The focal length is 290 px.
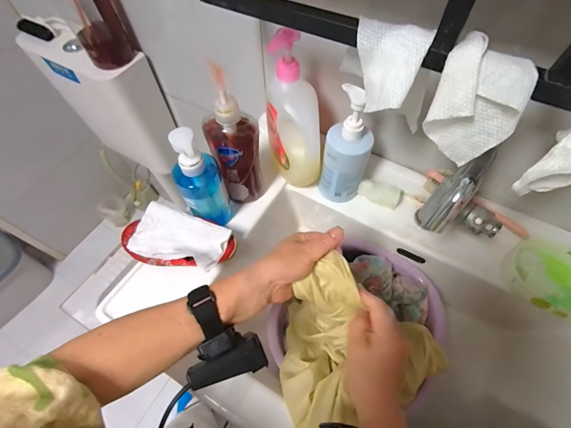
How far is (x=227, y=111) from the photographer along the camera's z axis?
40.6 centimetres

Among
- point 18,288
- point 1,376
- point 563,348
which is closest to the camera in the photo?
point 1,376

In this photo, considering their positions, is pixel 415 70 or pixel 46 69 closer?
pixel 415 70

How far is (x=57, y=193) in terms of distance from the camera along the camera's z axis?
1338mm

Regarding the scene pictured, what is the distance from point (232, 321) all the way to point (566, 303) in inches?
20.49

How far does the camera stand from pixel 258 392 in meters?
0.38

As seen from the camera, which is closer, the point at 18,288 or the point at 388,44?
the point at 388,44

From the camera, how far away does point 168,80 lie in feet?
2.53

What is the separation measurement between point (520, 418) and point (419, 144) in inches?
17.80

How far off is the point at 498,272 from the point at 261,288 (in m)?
0.43

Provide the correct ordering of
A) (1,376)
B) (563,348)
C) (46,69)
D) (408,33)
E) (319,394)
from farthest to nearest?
(46,69)
(563,348)
(319,394)
(408,33)
(1,376)

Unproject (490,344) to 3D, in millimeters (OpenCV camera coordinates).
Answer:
(372, 237, 520)

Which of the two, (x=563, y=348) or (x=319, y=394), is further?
(x=563, y=348)

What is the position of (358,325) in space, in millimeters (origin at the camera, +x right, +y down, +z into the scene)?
(81, 126, 320)

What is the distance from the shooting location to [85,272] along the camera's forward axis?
135.6 cm

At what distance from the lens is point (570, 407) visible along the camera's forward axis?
39.3 centimetres

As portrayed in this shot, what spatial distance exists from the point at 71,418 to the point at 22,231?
58.39 inches

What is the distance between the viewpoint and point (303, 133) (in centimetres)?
47.4

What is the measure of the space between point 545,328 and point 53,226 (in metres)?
1.77

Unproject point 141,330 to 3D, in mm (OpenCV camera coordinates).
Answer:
(-137, 112, 273)

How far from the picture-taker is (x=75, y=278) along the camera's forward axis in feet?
4.39

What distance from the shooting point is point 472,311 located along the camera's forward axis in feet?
1.87

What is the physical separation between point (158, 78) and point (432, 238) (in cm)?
74.9
